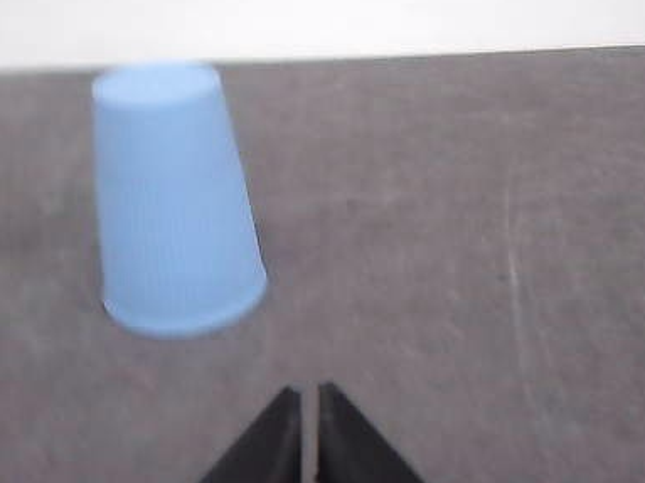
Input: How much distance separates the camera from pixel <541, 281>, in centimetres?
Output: approximately 38 centimetres
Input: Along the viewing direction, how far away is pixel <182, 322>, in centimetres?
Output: approximately 35 centimetres
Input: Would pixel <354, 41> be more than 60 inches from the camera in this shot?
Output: no
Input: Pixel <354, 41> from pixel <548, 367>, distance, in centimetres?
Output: approximately 45 centimetres
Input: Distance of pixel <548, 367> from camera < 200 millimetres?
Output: no
